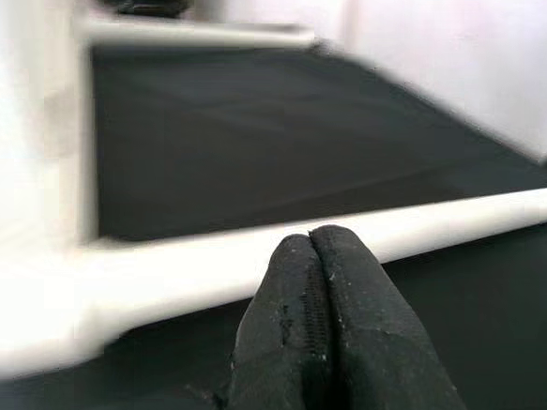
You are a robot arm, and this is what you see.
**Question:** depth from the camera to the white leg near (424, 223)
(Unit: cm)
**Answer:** 28.3

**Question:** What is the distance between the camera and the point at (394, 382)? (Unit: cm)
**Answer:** 5.5

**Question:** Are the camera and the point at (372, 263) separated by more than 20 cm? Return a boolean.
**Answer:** False

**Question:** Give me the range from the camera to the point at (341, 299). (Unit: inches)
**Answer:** 2.6

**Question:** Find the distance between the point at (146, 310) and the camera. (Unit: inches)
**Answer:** 8.0

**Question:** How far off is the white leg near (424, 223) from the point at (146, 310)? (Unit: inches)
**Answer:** 7.9

